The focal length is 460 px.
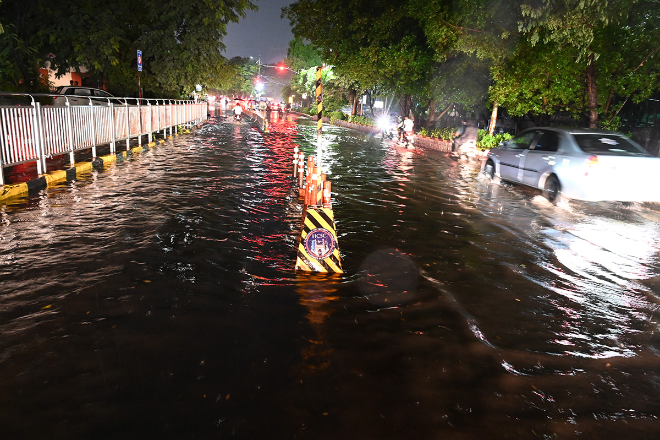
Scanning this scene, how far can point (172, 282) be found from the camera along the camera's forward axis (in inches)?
202

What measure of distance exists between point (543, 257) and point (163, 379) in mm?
5574

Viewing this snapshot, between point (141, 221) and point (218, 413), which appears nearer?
point (218, 413)

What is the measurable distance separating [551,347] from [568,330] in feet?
1.64

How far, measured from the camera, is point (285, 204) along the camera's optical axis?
9.30 metres

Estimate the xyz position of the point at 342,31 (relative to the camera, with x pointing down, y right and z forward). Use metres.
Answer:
(-12.58, 0.83, 30.53)

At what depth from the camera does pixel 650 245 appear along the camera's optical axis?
7645 millimetres

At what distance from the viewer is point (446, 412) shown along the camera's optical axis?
322 cm

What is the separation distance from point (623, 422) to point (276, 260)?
13.2 feet

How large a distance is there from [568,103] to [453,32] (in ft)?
18.1

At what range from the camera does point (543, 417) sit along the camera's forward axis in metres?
3.22

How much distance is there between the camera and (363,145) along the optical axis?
82.4ft

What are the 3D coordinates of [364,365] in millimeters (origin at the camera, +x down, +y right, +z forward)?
(1187, 286, 3732)

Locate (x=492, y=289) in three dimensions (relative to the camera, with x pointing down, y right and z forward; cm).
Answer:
(84, 195, 547)

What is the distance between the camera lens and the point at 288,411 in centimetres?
311

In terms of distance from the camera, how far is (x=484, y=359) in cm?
394

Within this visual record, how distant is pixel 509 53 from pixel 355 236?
13606mm

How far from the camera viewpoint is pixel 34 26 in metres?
23.5

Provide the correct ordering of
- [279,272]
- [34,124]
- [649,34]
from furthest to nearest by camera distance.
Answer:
[649,34], [34,124], [279,272]

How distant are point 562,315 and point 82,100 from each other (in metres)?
21.4

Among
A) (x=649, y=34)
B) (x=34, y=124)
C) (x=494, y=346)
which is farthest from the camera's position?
(x=649, y=34)

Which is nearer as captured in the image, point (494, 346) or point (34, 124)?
point (494, 346)
